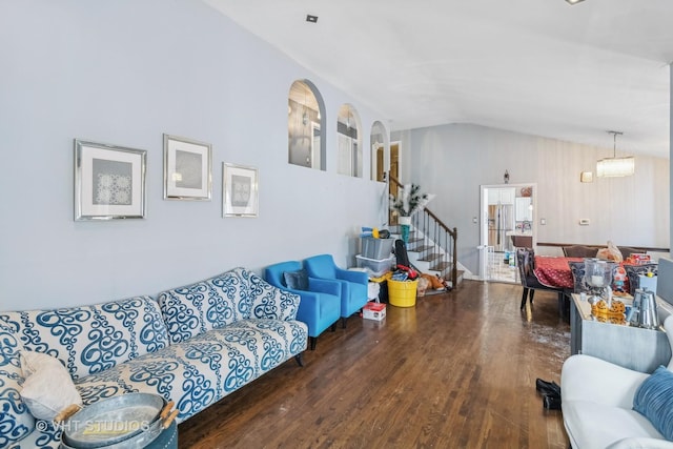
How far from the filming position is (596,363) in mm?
1847

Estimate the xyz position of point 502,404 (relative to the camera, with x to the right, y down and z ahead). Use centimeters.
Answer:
(124, 134, 244)

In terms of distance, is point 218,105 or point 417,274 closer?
point 218,105

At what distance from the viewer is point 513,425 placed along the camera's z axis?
2191mm

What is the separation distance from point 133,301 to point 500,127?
705 cm

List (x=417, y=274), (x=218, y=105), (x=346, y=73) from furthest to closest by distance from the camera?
1. (x=417, y=274)
2. (x=346, y=73)
3. (x=218, y=105)

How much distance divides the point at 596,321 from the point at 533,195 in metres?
5.35

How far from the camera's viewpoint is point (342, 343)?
11.8 ft

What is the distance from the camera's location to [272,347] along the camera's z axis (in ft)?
8.50

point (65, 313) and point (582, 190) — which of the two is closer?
point (65, 313)

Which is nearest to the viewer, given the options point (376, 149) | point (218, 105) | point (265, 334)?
point (265, 334)

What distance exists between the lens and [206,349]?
2273 millimetres

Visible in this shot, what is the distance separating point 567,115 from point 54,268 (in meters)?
5.92

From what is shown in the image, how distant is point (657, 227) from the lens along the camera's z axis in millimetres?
5836

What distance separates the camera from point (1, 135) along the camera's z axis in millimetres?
1856

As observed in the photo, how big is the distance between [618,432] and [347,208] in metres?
4.19

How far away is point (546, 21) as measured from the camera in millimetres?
2457

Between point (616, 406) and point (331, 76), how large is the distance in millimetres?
4368

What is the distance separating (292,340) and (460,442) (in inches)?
56.5

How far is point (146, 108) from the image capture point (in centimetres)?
255

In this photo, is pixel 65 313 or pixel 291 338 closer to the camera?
pixel 65 313

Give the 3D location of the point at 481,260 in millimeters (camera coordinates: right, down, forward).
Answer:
(3133, 775, 7094)

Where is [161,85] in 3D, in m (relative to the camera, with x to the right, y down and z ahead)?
(-1.41, -1.12, 2.64)
